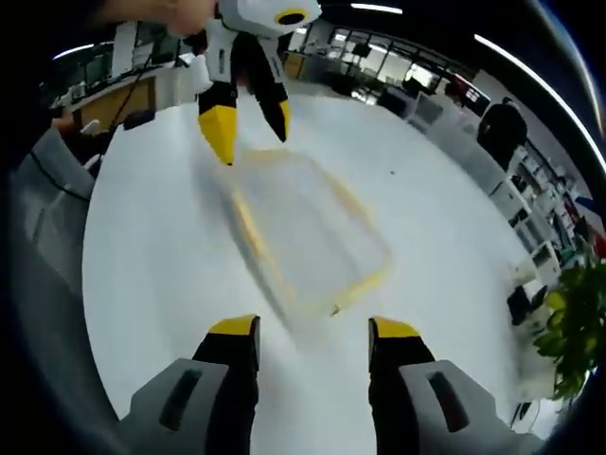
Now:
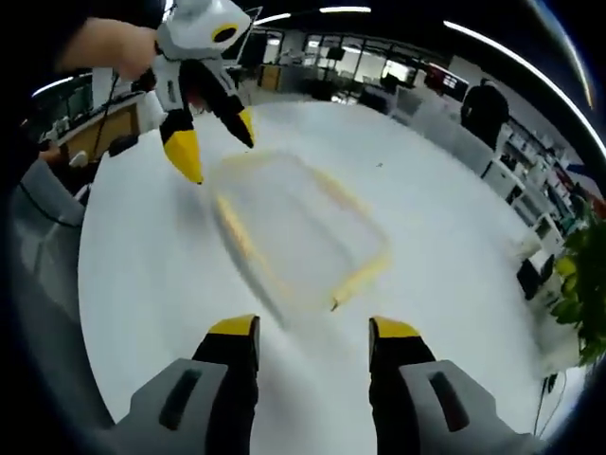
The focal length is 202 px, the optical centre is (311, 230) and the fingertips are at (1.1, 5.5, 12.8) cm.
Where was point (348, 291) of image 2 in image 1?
[349, 299]
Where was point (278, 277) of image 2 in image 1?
[285, 278]
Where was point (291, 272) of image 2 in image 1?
[298, 275]
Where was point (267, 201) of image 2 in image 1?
[281, 201]
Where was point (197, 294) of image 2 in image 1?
[204, 286]
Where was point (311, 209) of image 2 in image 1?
[323, 214]
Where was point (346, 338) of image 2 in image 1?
[344, 343]
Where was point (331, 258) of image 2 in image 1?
[337, 265]
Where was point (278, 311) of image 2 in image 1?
[282, 311]
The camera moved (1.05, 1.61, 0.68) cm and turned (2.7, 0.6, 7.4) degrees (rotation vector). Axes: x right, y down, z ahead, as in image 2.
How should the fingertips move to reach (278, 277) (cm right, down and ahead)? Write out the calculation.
In image 1: (285, 278)
Lens distortion: small
Without the rotation = (285, 278) rotated by (-2.7, -0.6, -7.4) degrees = (290, 291)
Shift in y = 291 − 277 = 14 px
Pixels from centre = 291 − 230 = 61 px
Depth = (focal length × move down − pixels from centre × move ahead) / shift = (202 × 1.61 − 61 × 0.68) / 14 = (325.22 − 41.48) / 14 = 283.74 / 14 = 20.3 cm
Right of the camera = (x − centre x) × depth / focal length = (278 − 311) × 20.3 / 202 = -3.3 cm
Down from the camera = (y − centre y) × depth / focal length = (277 − 230) × 20.3 / 202 = 4.7 cm
Offset = (right, down, depth) − fingertips = (-3.3, 4.7, 20.3) − (1.1, 5.5, 12.8) = (-4.4, -0.8, 7.5) cm
If I closed now, would that point be between the fingertips? no
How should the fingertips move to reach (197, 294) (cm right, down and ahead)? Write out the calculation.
In image 1: (204, 286)
Lens distortion: significant, but it mostly cancels in the depth
Without the rotation = (204, 286) rotated by (-2.7, -0.6, -7.4) degrees = (208, 311)
Shift in y = 311 − 294 = 17 px
Pixels from centre = 311 − 230 = 81 px
Depth = (focal length × move down − pixels from centre × move ahead) / shift = (202 × 1.61 − 81 × 0.68) / 17 = (325.22 − 55.08) / 17 = 270.14 / 17 = 15.9 cm
Right of the camera ≈ -10.6 cm
Down from the camera ≈ 5.9 cm
Offset = (right, down, depth) − fingertips = (-10.6, 5.9, 15.9) − (1.1, 5.5, 12.8) = (-11.7, 0.4, 3.1) cm
If I closed now, would that point be between the fingertips? no
